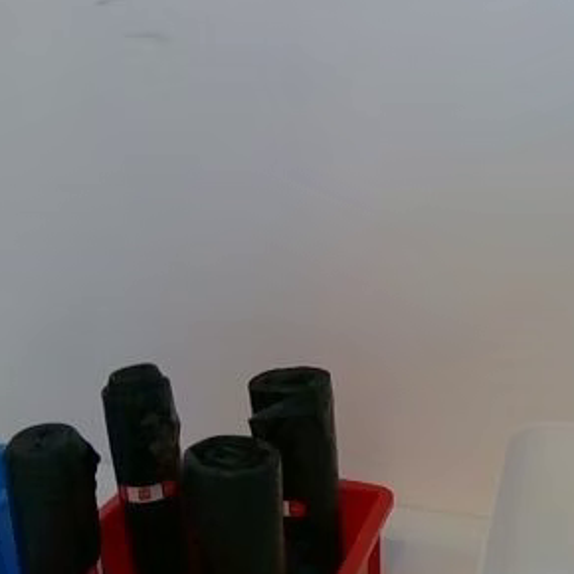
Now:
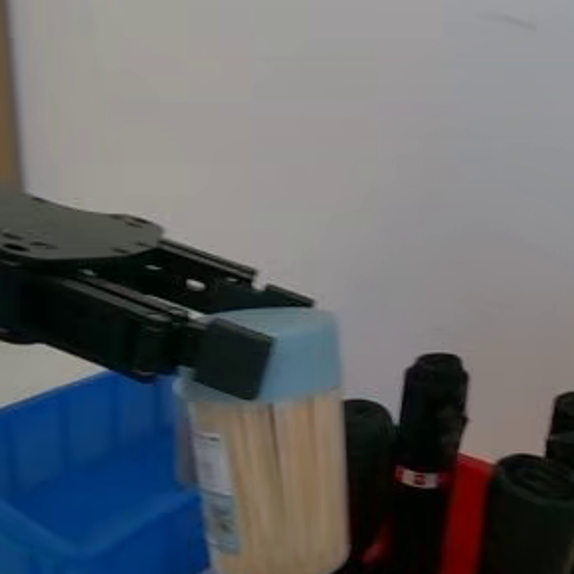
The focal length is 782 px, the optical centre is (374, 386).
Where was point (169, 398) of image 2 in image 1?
out of view
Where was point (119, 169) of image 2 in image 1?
out of view
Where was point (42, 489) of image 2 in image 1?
out of view
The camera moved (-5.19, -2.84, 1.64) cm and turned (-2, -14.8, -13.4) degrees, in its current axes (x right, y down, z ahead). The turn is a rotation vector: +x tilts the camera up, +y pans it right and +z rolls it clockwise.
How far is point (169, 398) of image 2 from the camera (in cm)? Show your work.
Match in image 1: out of view, so can't triangulate
Estimated depth ~ 66.0 cm
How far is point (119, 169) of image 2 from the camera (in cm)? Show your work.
Match in image 1: out of view, so can't triangulate
Estimated depth ~ 80.1 cm
